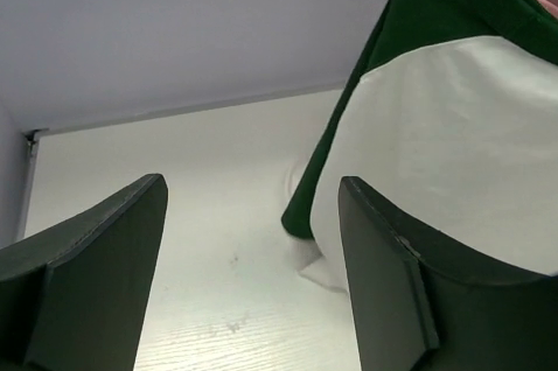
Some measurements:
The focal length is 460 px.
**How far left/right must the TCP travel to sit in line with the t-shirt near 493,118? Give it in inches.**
Right: 6.4 inches

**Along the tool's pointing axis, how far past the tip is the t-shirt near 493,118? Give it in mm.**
Roughly 127 millimetres

